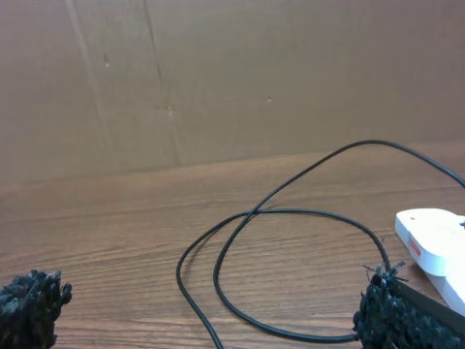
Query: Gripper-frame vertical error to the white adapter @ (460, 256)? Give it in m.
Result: Down by 0.101 m
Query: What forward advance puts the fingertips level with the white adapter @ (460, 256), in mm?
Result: 139 mm
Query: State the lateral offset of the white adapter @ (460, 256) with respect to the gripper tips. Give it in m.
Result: Right by 0.205 m
